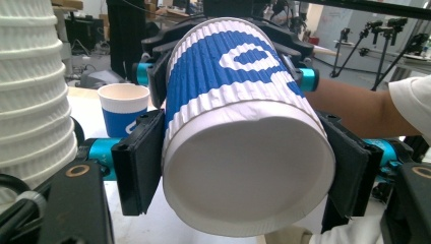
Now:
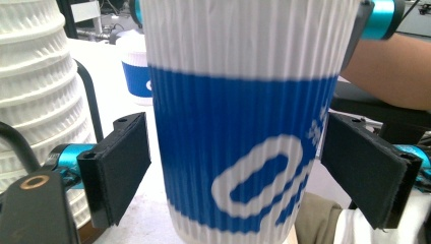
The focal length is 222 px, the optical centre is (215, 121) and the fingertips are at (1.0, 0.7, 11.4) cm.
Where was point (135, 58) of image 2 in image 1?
[116, 106]
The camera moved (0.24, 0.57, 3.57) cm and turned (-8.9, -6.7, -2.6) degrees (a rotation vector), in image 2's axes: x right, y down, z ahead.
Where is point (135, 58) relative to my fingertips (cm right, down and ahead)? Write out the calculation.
Match in image 1: (116, 106)
Lens distortion: small
With the camera's turn undone = (116, 106) rotated by (8.9, 6.7, 2.6) degrees = (145, 68)
Shift in x = 145 - 135 = 10 px
Pixels from centre = 145 - 215 = -70 px
Depth = (focal length × move right - pixels from centre × move ahead) / shift = (222 × 0.24 - (-70) × 3.57) / 10 = (53.28 - (-249.9)) / 10 = 303.18 / 10 = 30.3 cm
Right of the camera = (x - centre x) × depth / focal length = (135 - 215) × 30.3 / 222 = -10.9 cm
Down from the camera = (y - centre y) × depth / focal length = (58 - 121) × 30.3 / 222 = -8.6 cm
Offset = (right, down, depth) - fingertips = (-10.9, -8.6, 30.3) - (1.0, 0.7, 11.4) = (-11.9, -9.3, 18.9) cm
Between the fingers? no
